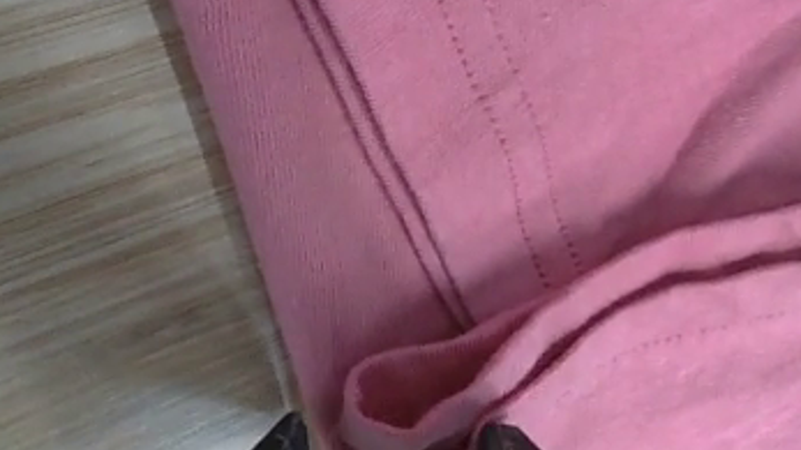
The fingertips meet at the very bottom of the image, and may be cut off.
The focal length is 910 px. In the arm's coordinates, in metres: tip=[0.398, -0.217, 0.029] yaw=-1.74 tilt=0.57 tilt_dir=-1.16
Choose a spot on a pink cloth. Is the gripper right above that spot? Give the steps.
Pink cloth: pixel (686, 114)
Going straight down, the gripper lands at: (399, 432)
Error right in the picture ≈ 0.060 m
Error up in the picture ≈ 0.042 m
Picture right, in the arm's axes = (cos(yaw), sin(yaw)) = (cos(-1.74), sin(-1.74)) = (-0.168, -0.986)
Picture up, in the arm's axes = (-sin(yaw), cos(yaw)) = (0.986, -0.168)
Move = error right · picture right + error up · picture up = 0.060 · (-0.168, -0.986) + 0.042 · (0.986, -0.168) = (0.031, -0.066) m
Goal = tip + move = (0.398, -0.217) + (0.031, -0.066) = (0.429, -0.283) m
Distance to move = √(0.031² + (-0.066)²) = 0.073 m
Lined up (within 0.02 m)? 0.073 ≥ 0.02, so no
